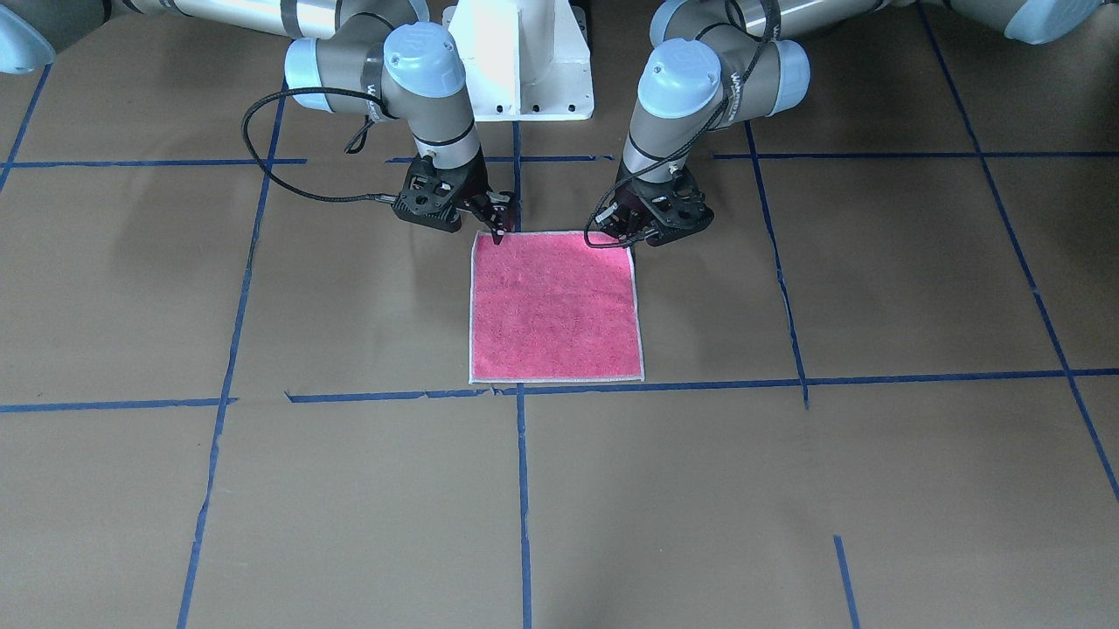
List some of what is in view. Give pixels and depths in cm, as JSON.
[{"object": "pink towel white edge", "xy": [547, 307], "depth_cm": 89.3}]
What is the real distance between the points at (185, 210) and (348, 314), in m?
0.32
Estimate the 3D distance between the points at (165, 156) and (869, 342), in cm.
113.0
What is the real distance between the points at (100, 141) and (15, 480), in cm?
53.7
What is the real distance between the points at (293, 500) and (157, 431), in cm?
20.6
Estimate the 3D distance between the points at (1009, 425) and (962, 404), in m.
0.07
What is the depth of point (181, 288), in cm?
87.9
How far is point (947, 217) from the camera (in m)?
0.99
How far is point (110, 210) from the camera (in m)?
0.93
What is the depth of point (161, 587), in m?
0.72
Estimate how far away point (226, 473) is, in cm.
77.6
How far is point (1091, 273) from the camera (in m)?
0.96
